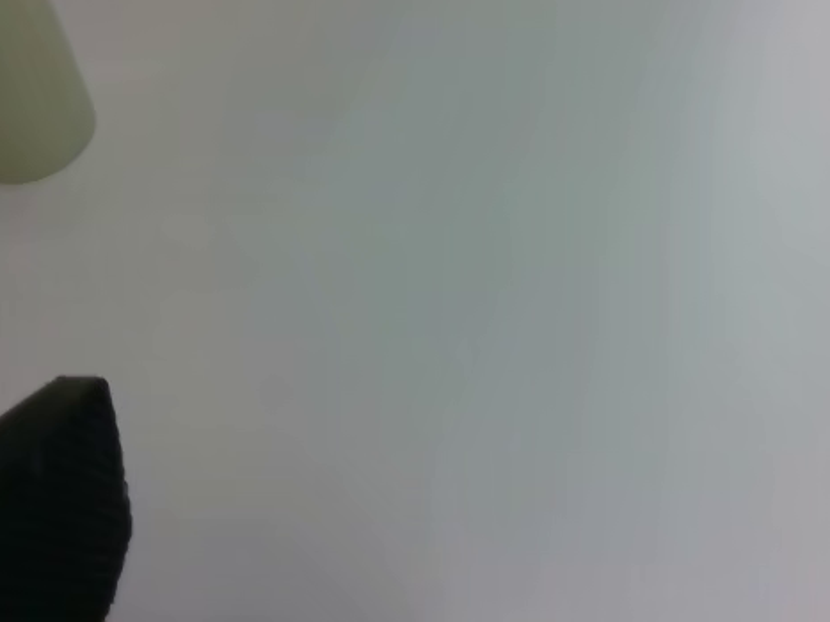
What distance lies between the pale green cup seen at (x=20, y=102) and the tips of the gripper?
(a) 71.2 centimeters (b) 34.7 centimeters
(b)
